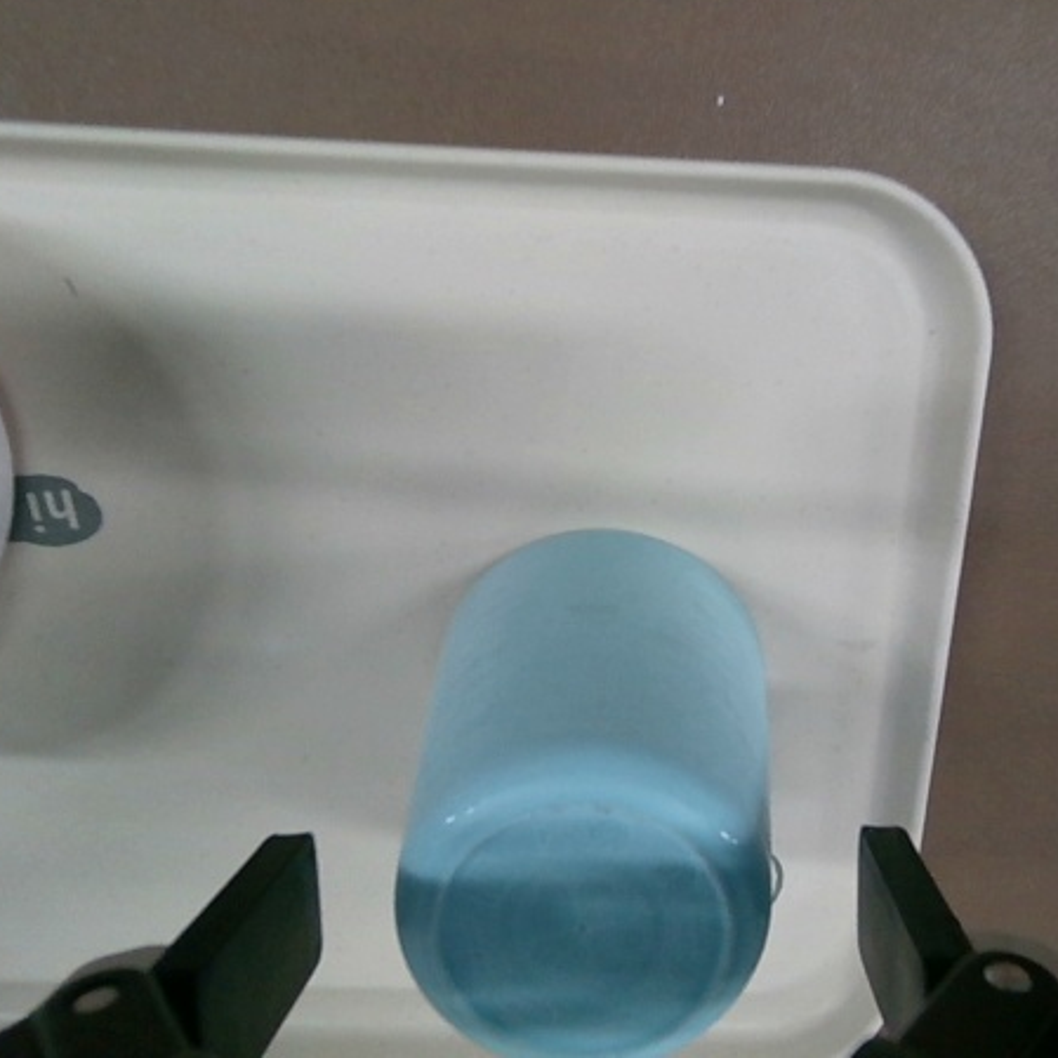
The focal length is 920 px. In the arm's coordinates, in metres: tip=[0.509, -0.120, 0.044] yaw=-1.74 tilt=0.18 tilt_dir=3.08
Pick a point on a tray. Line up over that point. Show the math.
Tray: at (331, 373)
Where the gripper would land: (593, 848)
Gap right in the image ≈ -0.054 m
Gap up in the image ≈ 0.080 m
Image right, in the arm's axes = (cos(yaw), sin(yaw)) = (cos(-1.74), sin(-1.74)) = (-0.168, -0.986)
Image up, in the arm's axes = (-sin(yaw), cos(yaw)) = (0.986, -0.168)
Move = gap right × image right + gap up × image up = -0.054 × (-0.168, -0.986) + 0.080 × (0.986, -0.168) = (0.088, 0.040) m
New position = tip + move = (0.509, -0.120) + (0.088, 0.040) = (0.597, -0.080) m
Length of the move = √(0.088² + 0.040²) = 0.097 m
Lined up to begin with (within 0.02 m)? 0.097 ≥ 0.02, so no
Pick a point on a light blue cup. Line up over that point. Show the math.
Light blue cup: at (583, 875)
Where the gripper would land: (593, 848)
Gap right in the image ≈ 0.001 m
Gap up in the image ≈ 0.020 m, ignoring height (the point only appears below the landing spot because of the viewpoint)
Image right, in the arm's axes = (cos(yaw), sin(yaw)) = (cos(-1.74), sin(-1.74)) = (-0.168, -0.986)
Image up, in the arm's axes = (-sin(yaw), cos(yaw)) = (0.986, -0.168)
Move = gap right × image right + gap up × image up = 0.001 × (-0.168, -0.986) + 0.020 × (0.986, -0.168) = (0.020, -0.004) m
New position = tip + move = (0.509, -0.120) + (0.020, -0.004) = (0.529, -0.124) m
Length of the move = √(0.020² + (-0.004)²) = 0.02040 m
Lined up to begin with (within 0.02 m)? 0.02040 ≥ 0.02, so no
